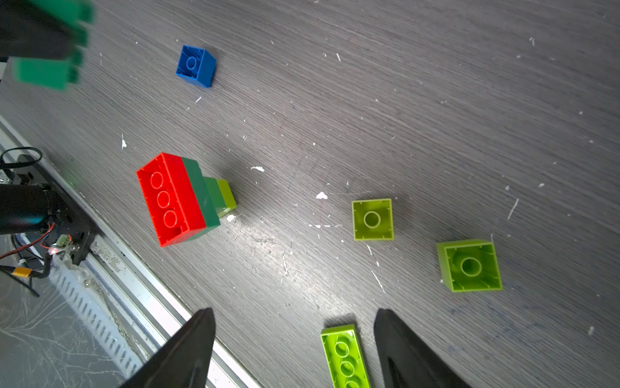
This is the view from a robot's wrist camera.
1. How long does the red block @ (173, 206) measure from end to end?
Best guess, 6.7 cm.
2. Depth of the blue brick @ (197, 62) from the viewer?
I'd estimate 23.6 cm.
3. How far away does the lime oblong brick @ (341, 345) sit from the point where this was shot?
The depth is 20.1 cm.
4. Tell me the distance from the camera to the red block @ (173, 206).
It's about 17.5 cm away.
